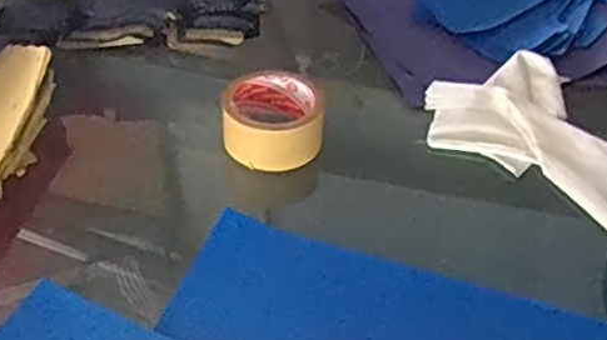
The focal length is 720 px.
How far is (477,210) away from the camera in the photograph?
67.4cm

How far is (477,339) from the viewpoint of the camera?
0.54 meters

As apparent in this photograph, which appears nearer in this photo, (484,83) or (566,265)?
(566,265)

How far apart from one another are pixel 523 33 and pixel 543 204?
0.25 meters

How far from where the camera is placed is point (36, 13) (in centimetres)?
72.2

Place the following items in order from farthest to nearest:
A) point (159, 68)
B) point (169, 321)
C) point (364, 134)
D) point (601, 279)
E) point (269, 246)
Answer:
point (159, 68) → point (364, 134) → point (601, 279) → point (269, 246) → point (169, 321)

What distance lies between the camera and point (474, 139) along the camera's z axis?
67.0 centimetres

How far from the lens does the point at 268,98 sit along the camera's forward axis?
0.69 metres

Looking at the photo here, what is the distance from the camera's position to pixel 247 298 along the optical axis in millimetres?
535

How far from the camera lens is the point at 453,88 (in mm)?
722

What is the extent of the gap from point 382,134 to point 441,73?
0.11 m

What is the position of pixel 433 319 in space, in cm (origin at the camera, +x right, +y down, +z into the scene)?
(9.9, 11.4, 54.9)

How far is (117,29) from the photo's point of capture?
0.76m

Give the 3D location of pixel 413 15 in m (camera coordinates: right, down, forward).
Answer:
(0.125, -0.176, 0.837)

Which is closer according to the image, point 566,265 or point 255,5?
point 566,265

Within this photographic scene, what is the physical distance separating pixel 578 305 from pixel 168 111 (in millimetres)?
472

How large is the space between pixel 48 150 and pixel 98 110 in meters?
0.15

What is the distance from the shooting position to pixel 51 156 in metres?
0.67

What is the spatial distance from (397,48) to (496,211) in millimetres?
227

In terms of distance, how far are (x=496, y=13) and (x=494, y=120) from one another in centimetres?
20.1

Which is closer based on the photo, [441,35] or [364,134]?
[364,134]

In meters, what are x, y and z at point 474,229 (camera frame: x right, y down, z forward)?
(0.161, 0.056, 0.684)

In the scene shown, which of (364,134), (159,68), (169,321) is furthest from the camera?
(159,68)
